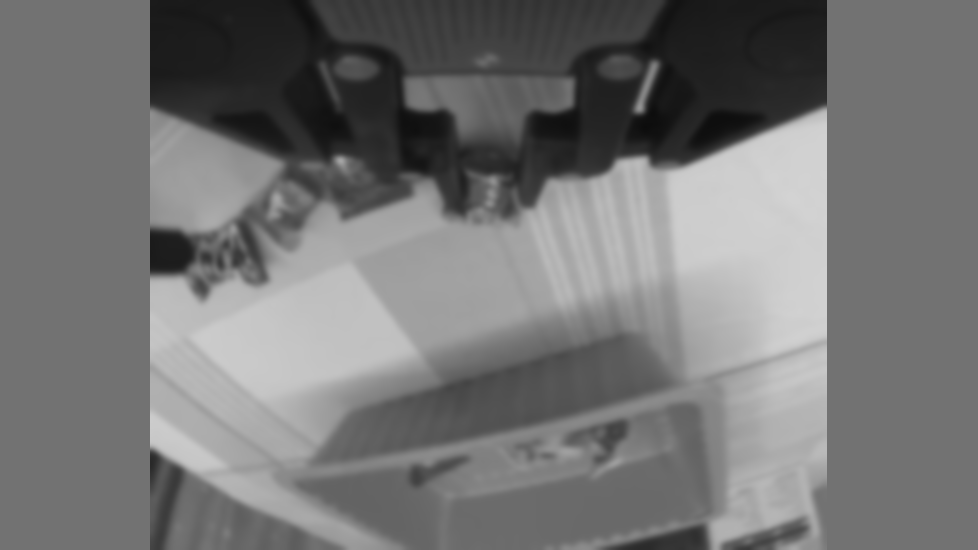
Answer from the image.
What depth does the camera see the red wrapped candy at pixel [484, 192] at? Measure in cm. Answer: About 15.1 cm.
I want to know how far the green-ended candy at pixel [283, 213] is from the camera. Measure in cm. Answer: About 16.8 cm.
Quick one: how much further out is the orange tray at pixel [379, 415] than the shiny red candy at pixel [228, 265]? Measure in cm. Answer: About 8.9 cm.
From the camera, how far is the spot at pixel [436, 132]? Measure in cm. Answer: About 9.8 cm.
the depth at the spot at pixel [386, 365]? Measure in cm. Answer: About 26.4 cm.
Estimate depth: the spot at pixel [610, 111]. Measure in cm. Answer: About 7.4 cm.
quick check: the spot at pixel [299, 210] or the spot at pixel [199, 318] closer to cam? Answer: The spot at pixel [299, 210].
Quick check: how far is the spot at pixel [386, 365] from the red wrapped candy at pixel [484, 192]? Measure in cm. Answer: About 15.3 cm.
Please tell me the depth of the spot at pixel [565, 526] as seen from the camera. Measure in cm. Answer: About 33.1 cm.
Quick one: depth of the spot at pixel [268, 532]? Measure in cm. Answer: About 91.5 cm.
